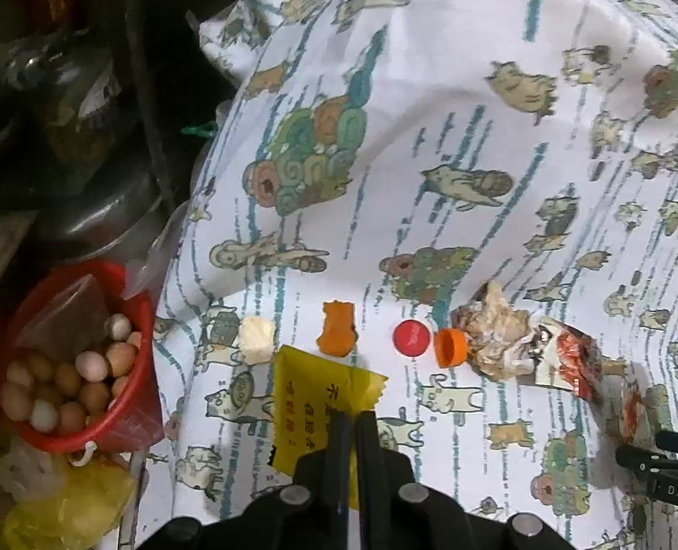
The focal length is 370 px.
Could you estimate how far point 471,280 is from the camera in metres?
0.272

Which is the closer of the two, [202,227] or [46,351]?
[202,227]

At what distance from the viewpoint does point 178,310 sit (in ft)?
0.826

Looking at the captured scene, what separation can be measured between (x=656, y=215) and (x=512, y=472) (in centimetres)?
26.5

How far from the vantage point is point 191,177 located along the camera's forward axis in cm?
46.0

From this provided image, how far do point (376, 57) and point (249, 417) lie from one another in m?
0.228

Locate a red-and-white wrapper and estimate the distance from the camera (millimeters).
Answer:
(564, 358), 266 millimeters

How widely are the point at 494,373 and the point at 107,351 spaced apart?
1.479 feet

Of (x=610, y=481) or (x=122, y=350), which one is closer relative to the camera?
(x=610, y=481)

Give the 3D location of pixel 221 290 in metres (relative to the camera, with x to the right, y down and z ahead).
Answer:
(-0.087, 0.010, 0.261)

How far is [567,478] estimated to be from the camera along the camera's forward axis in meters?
0.217

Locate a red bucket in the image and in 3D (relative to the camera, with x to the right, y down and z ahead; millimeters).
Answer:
(49, 307), at (-297, 20, 289)

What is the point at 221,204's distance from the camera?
0.656 ft

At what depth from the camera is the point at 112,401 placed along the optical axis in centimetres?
36.3

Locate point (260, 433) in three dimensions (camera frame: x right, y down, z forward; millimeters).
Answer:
(-54, 105, 226)

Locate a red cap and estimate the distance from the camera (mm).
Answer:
(411, 338), 273 mm

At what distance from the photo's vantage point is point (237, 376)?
0.248 meters

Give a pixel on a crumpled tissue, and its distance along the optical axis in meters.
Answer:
(498, 337), 0.243 meters

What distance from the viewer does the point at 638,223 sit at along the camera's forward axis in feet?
0.809

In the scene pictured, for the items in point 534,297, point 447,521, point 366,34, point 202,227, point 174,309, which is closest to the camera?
point 447,521

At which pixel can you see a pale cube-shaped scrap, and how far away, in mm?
(257, 340), 262 mm

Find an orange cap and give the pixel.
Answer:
[451, 347]

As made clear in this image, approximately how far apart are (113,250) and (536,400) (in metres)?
0.500
